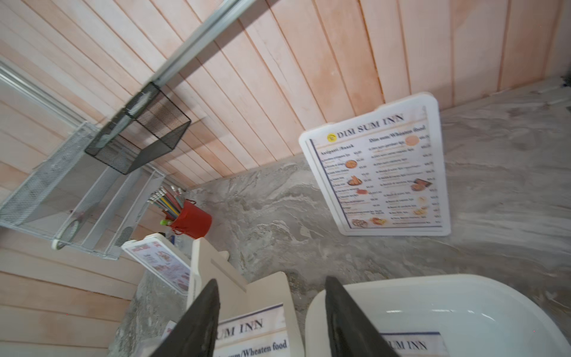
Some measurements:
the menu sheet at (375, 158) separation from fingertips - 0.244 meters
